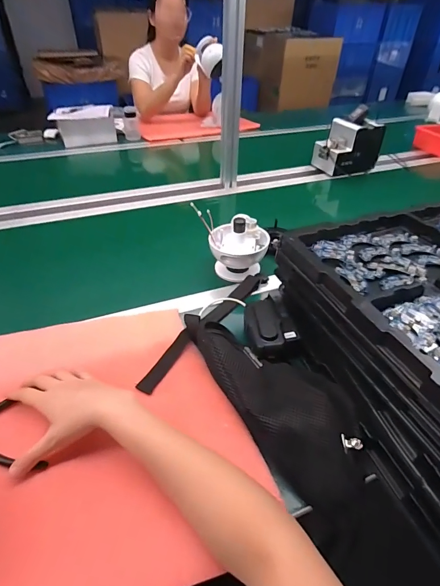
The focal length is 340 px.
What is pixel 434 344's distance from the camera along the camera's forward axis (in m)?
0.39

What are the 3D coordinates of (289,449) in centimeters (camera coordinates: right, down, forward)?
(8.2, 18.4, 40.2)

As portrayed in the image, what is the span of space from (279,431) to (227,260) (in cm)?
34.1

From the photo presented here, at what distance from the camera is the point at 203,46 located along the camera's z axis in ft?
4.36

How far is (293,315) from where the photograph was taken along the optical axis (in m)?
0.55

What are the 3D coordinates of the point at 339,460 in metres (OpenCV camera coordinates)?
(0.134, 0.188, 0.385)

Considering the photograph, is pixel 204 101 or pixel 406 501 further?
pixel 204 101

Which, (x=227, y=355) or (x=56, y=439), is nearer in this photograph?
(x=56, y=439)

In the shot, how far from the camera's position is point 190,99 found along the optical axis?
1.66 meters

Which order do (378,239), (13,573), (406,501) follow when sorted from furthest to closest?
(378,239), (406,501), (13,573)

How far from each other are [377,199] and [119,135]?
1.02 meters

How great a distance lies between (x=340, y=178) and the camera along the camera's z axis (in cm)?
114.0

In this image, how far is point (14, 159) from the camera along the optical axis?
1.28 metres

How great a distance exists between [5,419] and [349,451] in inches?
16.51

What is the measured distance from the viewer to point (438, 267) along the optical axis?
507 mm

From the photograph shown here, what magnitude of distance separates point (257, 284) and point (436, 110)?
64.32 inches

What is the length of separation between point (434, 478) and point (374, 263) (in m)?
0.28

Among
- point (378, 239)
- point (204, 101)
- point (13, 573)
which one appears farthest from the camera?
point (204, 101)

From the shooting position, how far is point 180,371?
50.3 centimetres

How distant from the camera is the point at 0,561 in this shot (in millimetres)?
332

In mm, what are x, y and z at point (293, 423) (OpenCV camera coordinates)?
(88, 157, 411)

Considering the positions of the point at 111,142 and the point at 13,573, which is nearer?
the point at 13,573

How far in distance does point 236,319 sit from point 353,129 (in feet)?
2.69
